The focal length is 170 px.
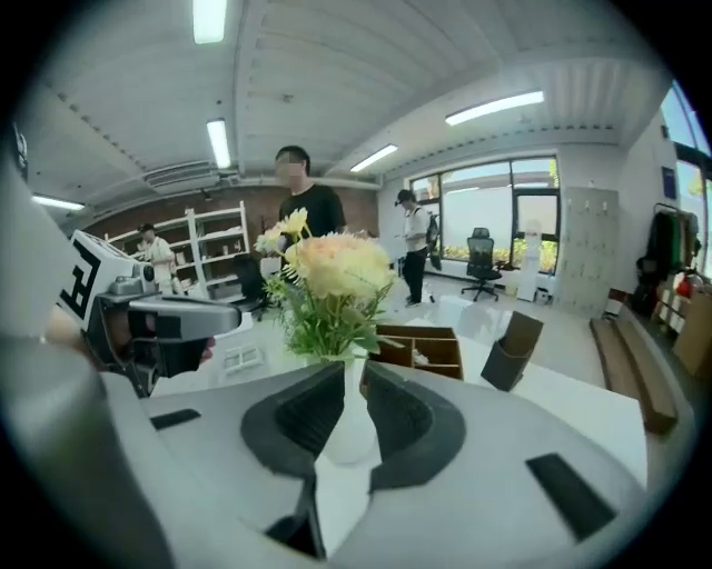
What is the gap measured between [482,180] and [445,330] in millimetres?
3997

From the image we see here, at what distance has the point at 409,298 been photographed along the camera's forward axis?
2.657 m

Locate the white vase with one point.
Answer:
[352, 428]

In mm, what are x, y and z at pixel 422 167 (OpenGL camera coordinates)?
(1596, 2731, -3385)

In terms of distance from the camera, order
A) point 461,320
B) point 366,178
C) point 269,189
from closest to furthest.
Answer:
point 461,320 < point 269,189 < point 366,178

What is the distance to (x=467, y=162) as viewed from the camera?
2688 millimetres

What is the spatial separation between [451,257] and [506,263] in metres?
1.291

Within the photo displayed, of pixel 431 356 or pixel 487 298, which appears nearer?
pixel 431 356

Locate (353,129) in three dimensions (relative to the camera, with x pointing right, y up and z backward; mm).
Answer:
(-31, 2455, -2149)

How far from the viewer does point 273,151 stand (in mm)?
2467

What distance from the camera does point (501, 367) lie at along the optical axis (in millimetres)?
273

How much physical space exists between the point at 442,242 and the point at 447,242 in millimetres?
150

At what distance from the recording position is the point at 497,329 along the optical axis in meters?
1.550

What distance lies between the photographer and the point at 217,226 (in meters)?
2.897

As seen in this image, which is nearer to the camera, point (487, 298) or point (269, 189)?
point (487, 298)

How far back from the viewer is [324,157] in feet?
10.051

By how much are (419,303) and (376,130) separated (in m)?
2.783

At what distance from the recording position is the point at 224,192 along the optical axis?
9.192ft
